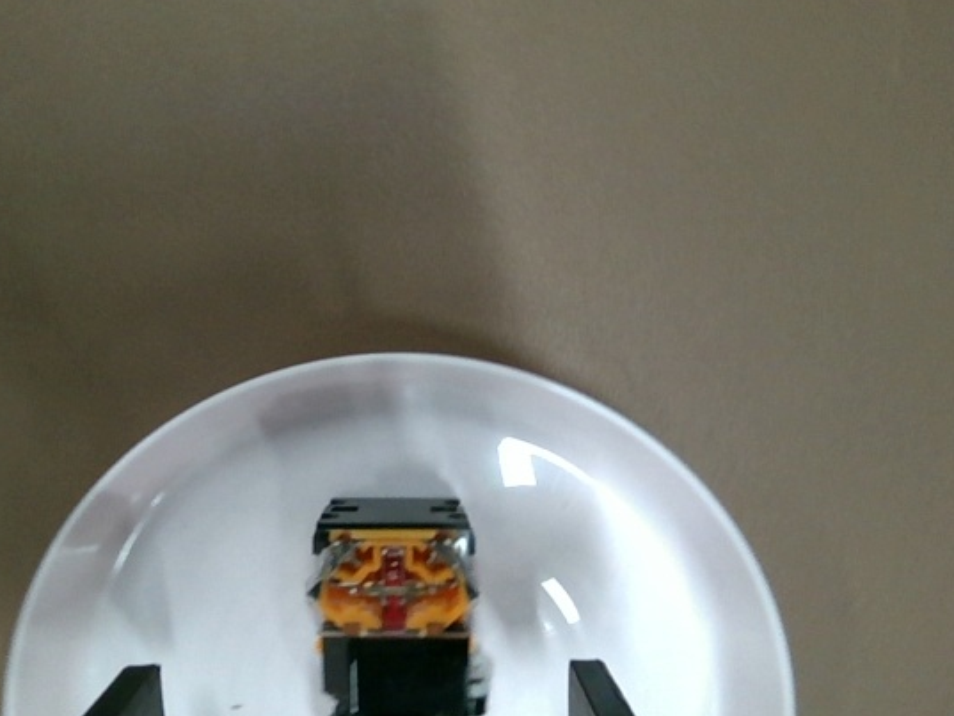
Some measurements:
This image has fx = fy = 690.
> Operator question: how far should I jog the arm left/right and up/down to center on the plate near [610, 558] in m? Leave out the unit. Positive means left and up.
[-0.060, 0.026]
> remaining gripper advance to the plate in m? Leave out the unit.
0.006
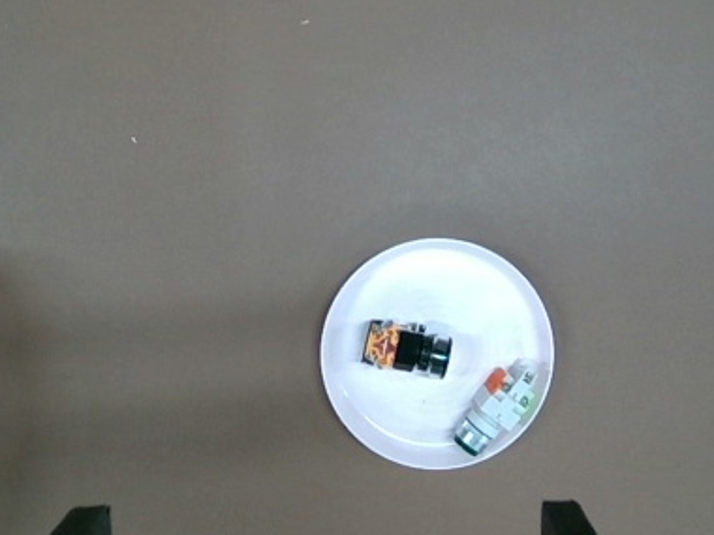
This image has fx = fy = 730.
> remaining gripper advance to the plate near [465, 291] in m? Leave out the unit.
0.420
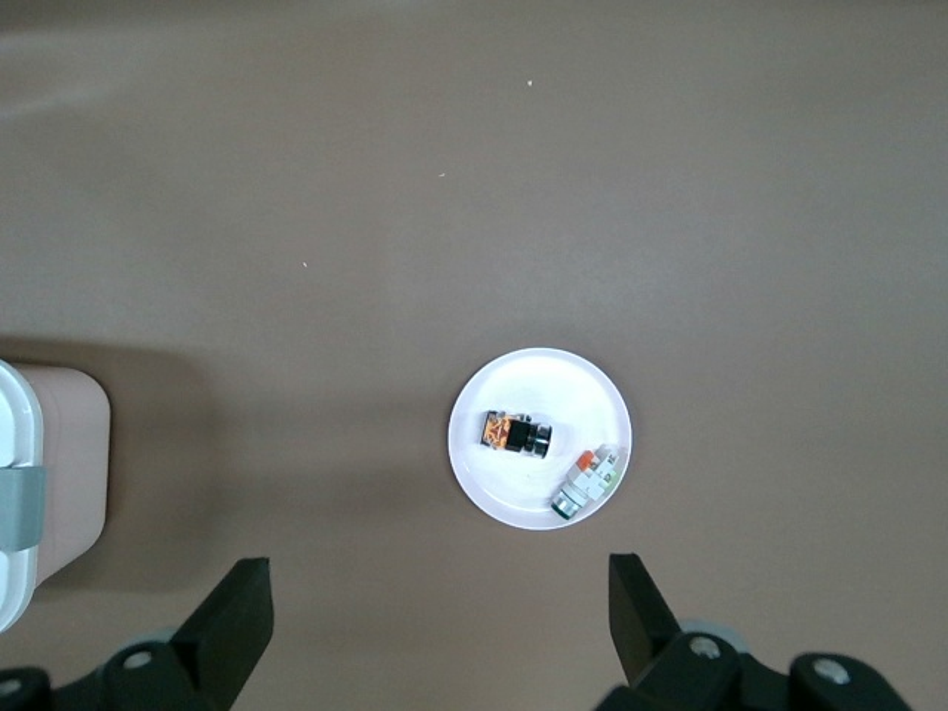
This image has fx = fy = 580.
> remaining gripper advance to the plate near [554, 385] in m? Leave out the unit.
0.421
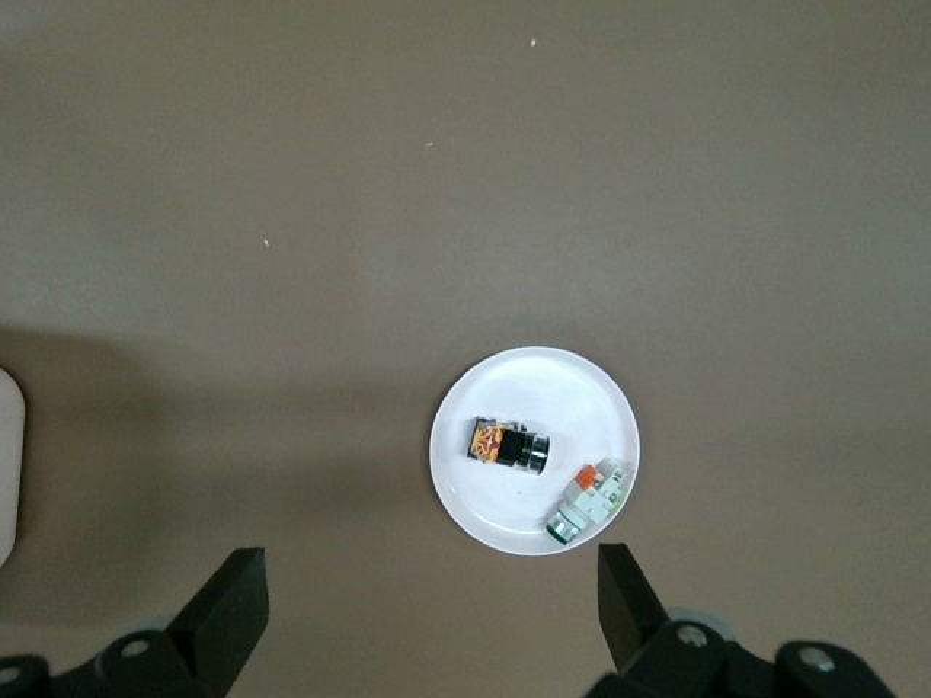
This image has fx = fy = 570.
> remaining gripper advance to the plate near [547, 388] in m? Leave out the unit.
0.336
